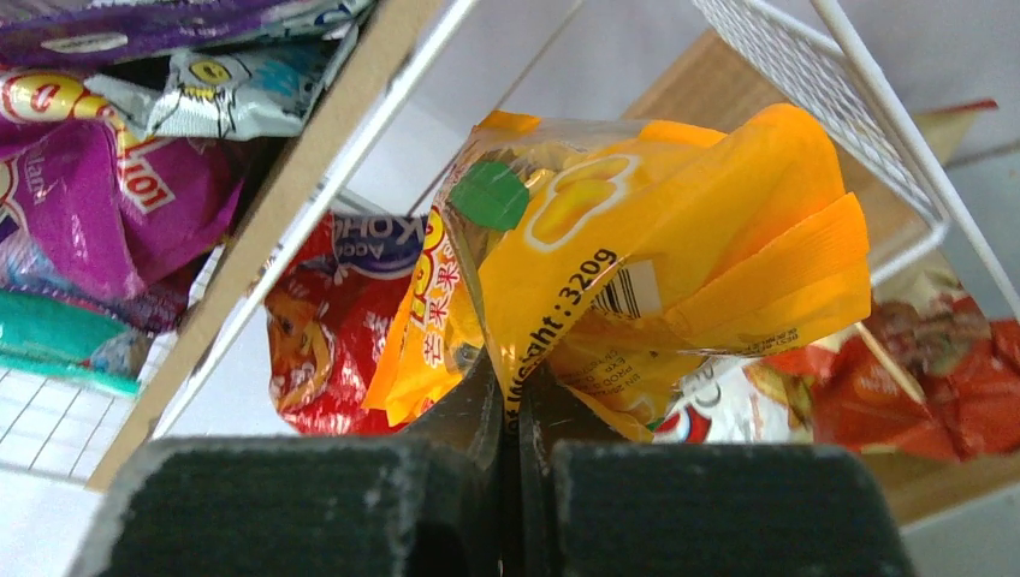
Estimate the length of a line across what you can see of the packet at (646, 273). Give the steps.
Physical span ≈ 11.8 cm
Opposite edges: (415, 279), (866, 268)
Span in pixels = sqrt((866 - 415)^2 + (279 - 268)^2) = 451 px
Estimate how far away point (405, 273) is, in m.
0.270
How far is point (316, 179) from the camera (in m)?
0.129
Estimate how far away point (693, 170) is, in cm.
10.4
